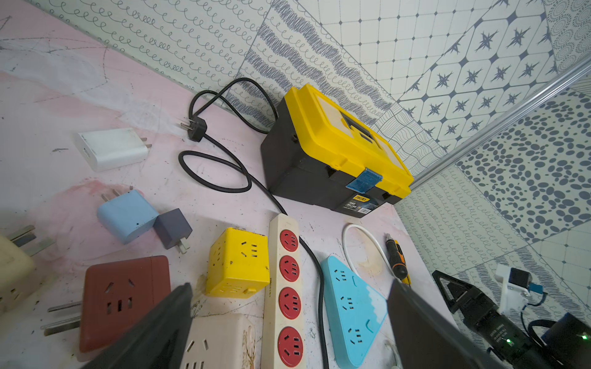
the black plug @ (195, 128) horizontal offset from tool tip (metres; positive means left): 0.17
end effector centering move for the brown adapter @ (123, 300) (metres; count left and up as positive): [0.13, -0.06]
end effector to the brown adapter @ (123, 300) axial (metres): 0.04
